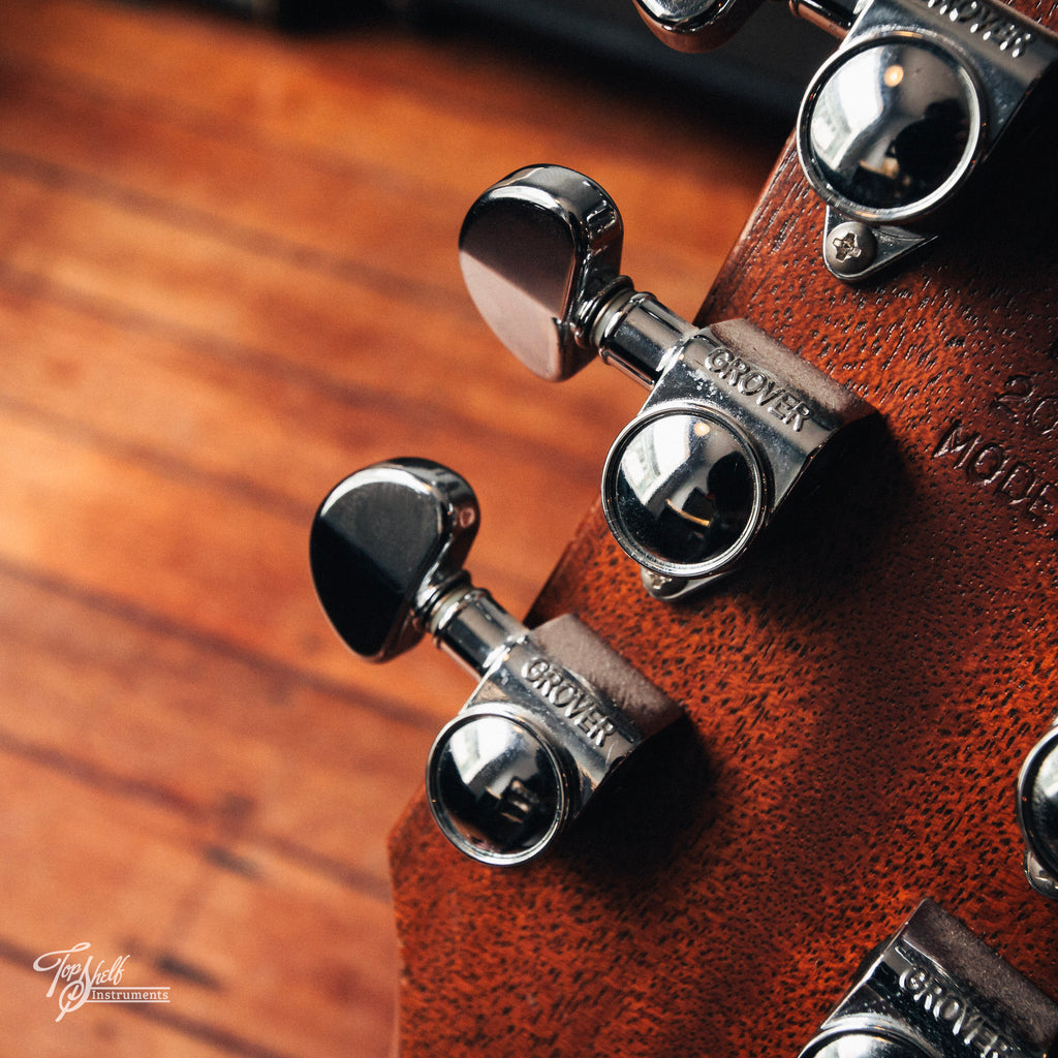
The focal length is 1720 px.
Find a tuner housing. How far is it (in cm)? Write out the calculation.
Pixel: (519, 668)
Opposite edges: (347, 478), (582, 808)
Apparent size = √((582 - 347)² + (808 - 478)²) = 405 px
Real size ≈ 3.9 cm
Depth = focal length · real size / apparent size = 1720 · 3.9 / 405 = 16.6 cm
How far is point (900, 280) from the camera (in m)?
0.16
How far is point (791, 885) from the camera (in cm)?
16.5
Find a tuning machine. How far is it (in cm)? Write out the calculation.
Pixel: (688, 371)
Opposite edges: (491, 187), (767, 521)
Apparent size = √((767 - 491)² + (521 - 187)²) = 433 px
Real size ≈ 3.9 cm
Depth = focal length · real size / apparent size = 1720 · 3.9 / 433 = 15.5 cm
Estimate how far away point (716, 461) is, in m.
0.15
